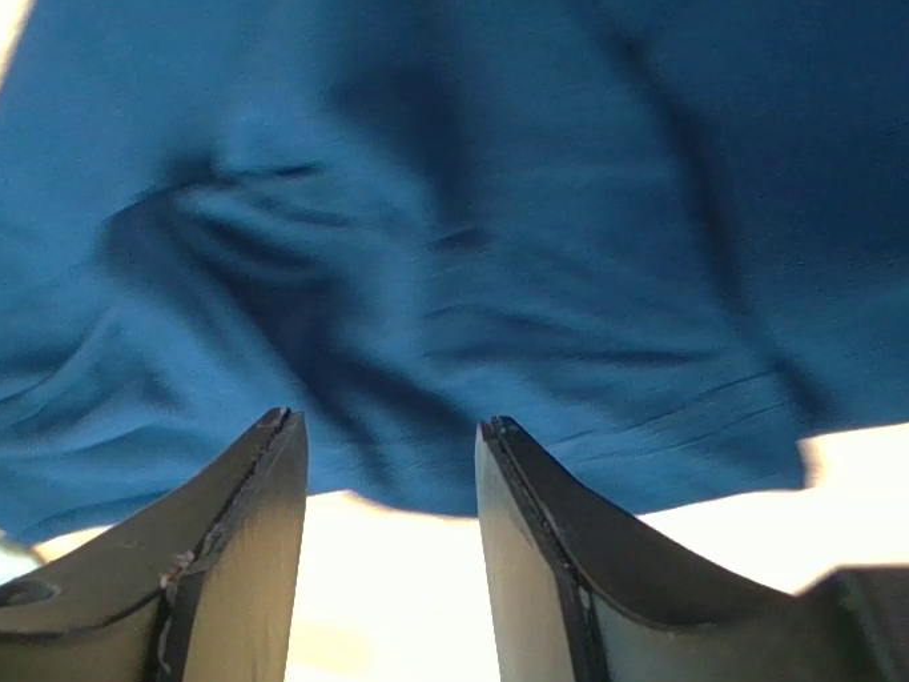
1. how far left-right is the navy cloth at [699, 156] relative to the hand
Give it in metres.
0.056 metres right
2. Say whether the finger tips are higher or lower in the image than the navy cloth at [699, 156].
lower
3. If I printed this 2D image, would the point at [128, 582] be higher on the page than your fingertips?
no
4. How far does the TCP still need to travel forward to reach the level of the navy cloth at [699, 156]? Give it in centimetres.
3.9 centimetres
